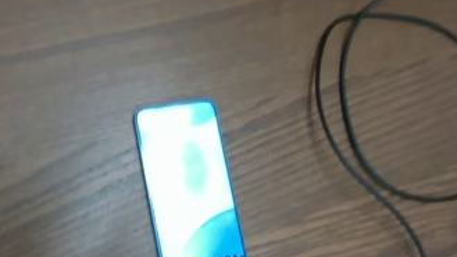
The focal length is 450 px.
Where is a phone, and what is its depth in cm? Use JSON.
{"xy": [195, 216], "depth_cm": 39.3}
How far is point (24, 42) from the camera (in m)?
0.39
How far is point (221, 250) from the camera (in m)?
0.39
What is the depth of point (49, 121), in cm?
38.6
